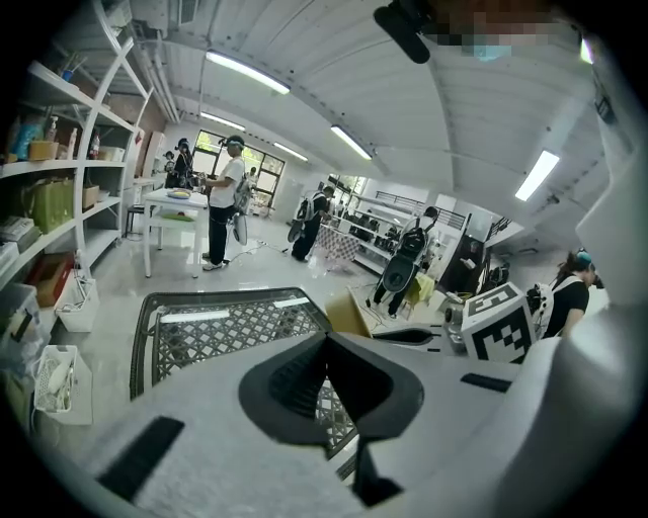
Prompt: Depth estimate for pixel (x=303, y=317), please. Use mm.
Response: ~563 mm

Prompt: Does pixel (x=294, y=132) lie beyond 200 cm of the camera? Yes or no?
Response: yes

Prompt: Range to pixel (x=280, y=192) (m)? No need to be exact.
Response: ~5.23 m

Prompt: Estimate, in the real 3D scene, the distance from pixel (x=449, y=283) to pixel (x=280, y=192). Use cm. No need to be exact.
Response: ~687 cm

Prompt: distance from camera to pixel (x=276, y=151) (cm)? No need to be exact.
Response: ~465 cm

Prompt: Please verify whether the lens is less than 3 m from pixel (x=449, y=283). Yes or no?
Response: no

